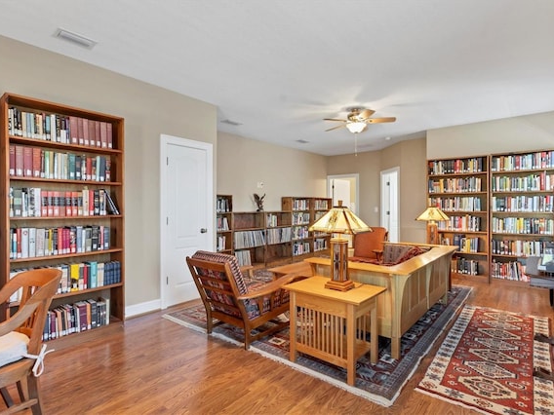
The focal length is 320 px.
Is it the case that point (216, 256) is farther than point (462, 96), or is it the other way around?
point (462, 96)

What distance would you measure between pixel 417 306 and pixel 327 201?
17.9 feet

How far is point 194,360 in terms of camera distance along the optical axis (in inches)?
103

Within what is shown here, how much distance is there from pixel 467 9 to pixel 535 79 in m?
2.02

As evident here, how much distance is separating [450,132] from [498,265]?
2381mm

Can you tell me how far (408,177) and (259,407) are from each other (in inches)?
232

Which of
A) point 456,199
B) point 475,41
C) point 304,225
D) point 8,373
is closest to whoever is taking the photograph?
point 8,373

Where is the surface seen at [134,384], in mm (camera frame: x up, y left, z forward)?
(-1284, 1038, 2269)

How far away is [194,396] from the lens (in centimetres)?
214

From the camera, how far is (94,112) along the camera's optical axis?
9.81 ft

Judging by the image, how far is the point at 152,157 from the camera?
149 inches

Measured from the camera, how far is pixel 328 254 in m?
8.23

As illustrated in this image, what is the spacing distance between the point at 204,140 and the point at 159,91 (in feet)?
2.80

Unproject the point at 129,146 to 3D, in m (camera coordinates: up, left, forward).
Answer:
(0.69, 1.69, 3.56)

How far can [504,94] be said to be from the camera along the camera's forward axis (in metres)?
4.13

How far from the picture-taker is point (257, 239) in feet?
20.6

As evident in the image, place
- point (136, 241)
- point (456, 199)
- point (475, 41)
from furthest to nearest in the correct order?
point (456, 199), point (136, 241), point (475, 41)

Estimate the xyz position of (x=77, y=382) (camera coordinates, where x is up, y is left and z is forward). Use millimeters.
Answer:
(-1282, 1461, 2277)

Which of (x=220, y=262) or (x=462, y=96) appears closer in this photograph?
(x=220, y=262)

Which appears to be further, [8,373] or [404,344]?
[404,344]

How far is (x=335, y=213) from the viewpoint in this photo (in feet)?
8.72

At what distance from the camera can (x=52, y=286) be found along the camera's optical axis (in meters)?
1.71

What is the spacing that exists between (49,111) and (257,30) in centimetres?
212
